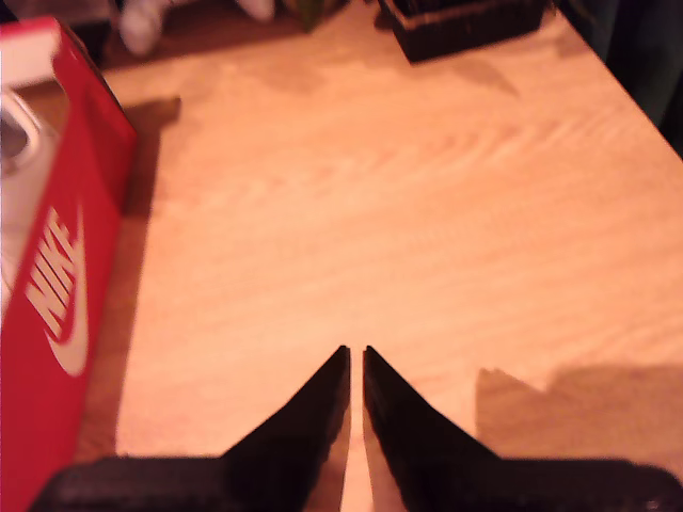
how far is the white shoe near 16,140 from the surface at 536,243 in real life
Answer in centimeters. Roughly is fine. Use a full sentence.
The straight-line distance between the surface at 536,243 and the white shoe near 16,140 is 35 centimeters.
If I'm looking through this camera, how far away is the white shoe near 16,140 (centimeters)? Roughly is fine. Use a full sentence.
Along the camera's viewing axis, the white shoe near 16,140 is 33 centimeters out.
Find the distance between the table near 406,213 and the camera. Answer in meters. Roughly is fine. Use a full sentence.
From the viewpoint of this photo, the table near 406,213 is 0.33 meters away.
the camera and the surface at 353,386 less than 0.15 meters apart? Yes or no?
No
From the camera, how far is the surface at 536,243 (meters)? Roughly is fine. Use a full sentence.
The range from the camera to the surface at 536,243 is 0.30 meters.
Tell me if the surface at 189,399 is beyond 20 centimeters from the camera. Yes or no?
Yes
